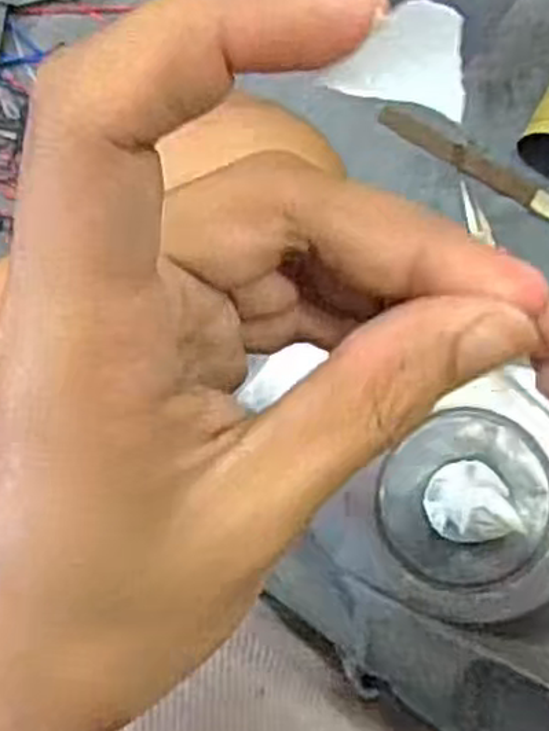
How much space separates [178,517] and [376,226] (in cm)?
6.1

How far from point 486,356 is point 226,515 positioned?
5.3 centimetres

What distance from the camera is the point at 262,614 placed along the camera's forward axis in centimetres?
35.6

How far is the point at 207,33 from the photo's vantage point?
119mm

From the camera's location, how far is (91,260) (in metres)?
0.129

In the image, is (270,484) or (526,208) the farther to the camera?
(526,208)

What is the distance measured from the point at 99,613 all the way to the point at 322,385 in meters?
0.054

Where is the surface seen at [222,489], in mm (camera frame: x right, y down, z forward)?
(-9, 21, 157)

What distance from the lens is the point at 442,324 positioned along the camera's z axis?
16.0 cm

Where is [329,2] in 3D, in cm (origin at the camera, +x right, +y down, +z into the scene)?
(0.7, -4.9, 12.3)

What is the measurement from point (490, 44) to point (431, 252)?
0.806 meters

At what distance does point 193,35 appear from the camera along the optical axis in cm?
11.8

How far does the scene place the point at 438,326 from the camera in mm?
160

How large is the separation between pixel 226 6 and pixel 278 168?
1.83 inches

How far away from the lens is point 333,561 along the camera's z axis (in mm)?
312

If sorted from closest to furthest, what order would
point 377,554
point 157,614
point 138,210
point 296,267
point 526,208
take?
point 138,210
point 157,614
point 296,267
point 377,554
point 526,208

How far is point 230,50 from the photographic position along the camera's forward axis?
121 millimetres

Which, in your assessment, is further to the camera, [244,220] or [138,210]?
[244,220]

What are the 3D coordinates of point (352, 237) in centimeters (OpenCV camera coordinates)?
(1.4, -2.3, 16.4)

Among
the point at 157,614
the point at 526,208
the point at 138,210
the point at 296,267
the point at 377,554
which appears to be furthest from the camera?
the point at 526,208

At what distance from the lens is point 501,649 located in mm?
306

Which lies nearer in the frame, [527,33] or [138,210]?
[138,210]
